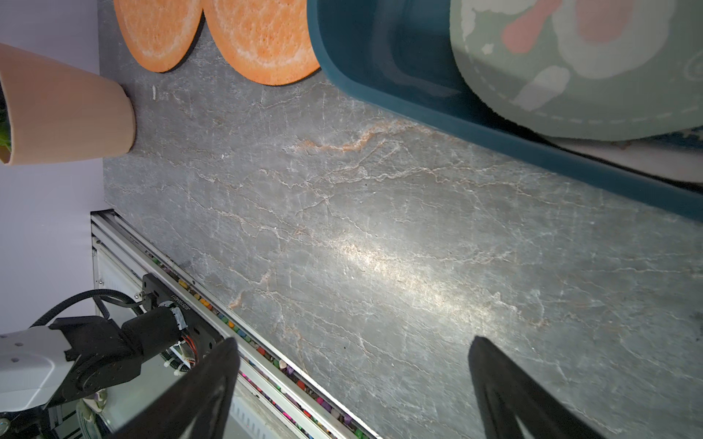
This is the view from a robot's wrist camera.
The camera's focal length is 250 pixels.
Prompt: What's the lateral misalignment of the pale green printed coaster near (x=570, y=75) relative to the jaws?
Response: Looks like 12.9cm to the right.

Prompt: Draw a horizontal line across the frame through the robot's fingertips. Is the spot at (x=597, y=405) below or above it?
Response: The spot at (x=597, y=405) appears below the robot's fingertips in the frame.

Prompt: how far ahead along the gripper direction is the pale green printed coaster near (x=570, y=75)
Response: That'd be 10.4cm.

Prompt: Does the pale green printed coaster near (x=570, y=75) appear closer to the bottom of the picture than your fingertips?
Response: No.

